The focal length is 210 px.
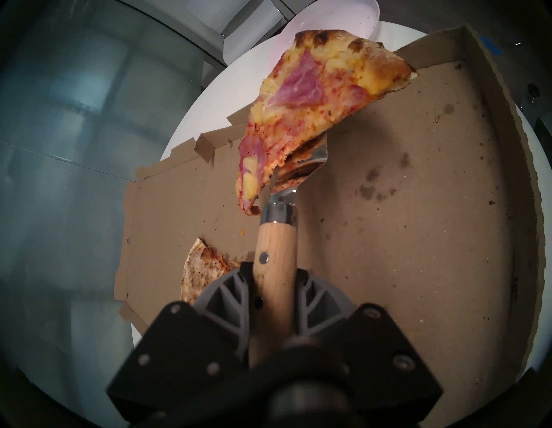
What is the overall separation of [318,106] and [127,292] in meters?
0.760

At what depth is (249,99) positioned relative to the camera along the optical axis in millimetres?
371

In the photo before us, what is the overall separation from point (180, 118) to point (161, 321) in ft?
4.290

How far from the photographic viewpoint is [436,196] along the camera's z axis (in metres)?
0.157

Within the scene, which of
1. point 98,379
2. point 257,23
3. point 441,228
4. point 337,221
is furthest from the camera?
point 257,23

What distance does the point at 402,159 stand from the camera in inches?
7.12

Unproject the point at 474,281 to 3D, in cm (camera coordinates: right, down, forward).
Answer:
(14.6, 5.0, 12.7)

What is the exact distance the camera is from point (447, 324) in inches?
5.20

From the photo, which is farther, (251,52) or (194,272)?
(251,52)

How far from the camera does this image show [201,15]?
1.175 m

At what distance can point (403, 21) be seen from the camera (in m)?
0.206

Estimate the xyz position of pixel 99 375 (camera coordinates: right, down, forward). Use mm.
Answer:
(-556, 515, 496)

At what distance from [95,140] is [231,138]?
754 millimetres

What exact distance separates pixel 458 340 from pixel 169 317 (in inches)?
7.50

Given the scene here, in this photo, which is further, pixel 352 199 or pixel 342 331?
pixel 352 199

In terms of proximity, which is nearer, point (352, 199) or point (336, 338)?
point (336, 338)

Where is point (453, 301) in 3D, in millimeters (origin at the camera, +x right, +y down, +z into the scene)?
(133, 66, 134)

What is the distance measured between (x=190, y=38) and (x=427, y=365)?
80.66 inches

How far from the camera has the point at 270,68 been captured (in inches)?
13.26

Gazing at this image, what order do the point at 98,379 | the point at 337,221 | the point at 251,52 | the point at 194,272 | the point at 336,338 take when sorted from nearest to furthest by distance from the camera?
the point at 336,338, the point at 337,221, the point at 194,272, the point at 251,52, the point at 98,379

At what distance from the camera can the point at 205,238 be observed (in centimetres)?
36.5

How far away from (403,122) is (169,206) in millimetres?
491

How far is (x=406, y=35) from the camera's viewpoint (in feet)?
0.635
